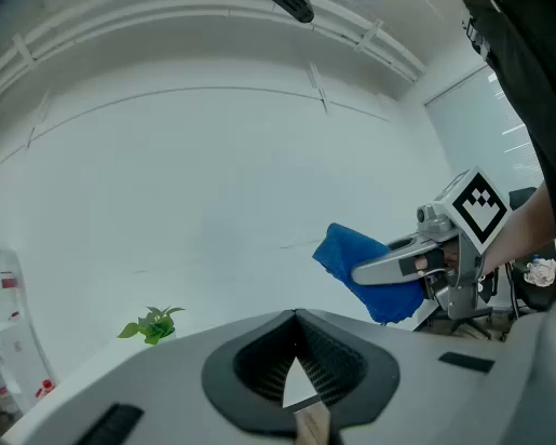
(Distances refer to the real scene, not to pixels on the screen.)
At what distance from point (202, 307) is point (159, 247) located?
355 mm

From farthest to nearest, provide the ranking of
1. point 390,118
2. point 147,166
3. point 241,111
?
point 390,118, point 241,111, point 147,166

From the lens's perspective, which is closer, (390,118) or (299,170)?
(299,170)

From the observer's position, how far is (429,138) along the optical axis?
1373 mm

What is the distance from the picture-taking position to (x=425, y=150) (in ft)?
4.710

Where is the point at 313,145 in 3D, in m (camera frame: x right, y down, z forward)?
(0.229, -0.514, 1.012)

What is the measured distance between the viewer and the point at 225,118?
881 mm

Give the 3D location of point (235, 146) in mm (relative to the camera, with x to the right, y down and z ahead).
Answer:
(-239, -430, 872)

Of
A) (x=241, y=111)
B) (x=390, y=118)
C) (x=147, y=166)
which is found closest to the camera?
(x=147, y=166)

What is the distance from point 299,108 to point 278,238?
926mm

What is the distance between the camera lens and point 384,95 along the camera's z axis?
1435mm

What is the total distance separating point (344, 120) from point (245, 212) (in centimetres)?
108.5

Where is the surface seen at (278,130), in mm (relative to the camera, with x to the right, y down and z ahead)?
(-6, -582, 959)

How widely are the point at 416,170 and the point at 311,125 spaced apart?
125.1 centimetres

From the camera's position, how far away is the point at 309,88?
3.597ft

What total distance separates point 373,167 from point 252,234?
3.463ft

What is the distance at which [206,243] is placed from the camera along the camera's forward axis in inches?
29.87

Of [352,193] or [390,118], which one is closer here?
[352,193]

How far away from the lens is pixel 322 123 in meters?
1.067

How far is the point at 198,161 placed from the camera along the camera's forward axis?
0.807 m

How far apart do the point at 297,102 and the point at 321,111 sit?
7.62 inches

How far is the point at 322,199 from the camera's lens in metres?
0.966

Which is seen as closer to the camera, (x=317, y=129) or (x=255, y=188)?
(x=255, y=188)
